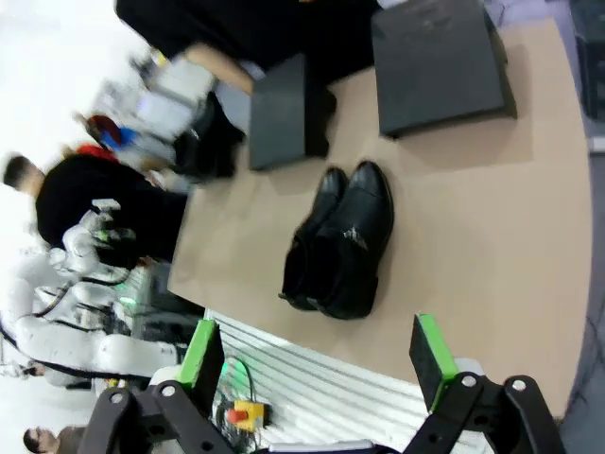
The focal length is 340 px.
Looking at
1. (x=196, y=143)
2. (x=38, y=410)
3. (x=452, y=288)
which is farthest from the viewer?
(x=38, y=410)

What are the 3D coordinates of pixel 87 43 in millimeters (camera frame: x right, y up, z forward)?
(-2876, 2542, 3409)

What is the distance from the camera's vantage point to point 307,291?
19.57 inches

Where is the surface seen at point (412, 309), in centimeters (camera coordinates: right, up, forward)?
(15.8, -11.0, 47.1)

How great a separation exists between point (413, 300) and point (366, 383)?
272 millimetres

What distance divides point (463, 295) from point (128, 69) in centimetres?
501.3

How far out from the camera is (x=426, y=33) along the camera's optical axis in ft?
1.457

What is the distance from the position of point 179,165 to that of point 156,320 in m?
1.403

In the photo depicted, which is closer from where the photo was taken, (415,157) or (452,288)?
(452,288)

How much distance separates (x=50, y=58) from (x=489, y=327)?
5152 millimetres

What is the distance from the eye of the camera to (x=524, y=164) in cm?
39.0

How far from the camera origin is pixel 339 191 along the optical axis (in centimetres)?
59.9

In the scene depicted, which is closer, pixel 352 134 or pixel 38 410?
pixel 352 134

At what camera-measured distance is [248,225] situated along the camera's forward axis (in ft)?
2.846

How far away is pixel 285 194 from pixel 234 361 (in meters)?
0.548

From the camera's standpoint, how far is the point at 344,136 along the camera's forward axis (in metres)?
0.680

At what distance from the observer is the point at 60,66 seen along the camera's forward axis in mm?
3330

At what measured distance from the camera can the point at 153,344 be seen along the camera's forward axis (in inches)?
36.82

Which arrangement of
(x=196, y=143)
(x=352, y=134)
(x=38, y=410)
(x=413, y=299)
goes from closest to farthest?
(x=413, y=299) → (x=352, y=134) → (x=196, y=143) → (x=38, y=410)

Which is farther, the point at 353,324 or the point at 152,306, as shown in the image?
the point at 152,306

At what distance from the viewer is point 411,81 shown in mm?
475

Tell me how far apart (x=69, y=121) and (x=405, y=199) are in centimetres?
486.8

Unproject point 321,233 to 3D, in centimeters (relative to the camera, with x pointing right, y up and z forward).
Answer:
(2.7, 0.1, 50.3)
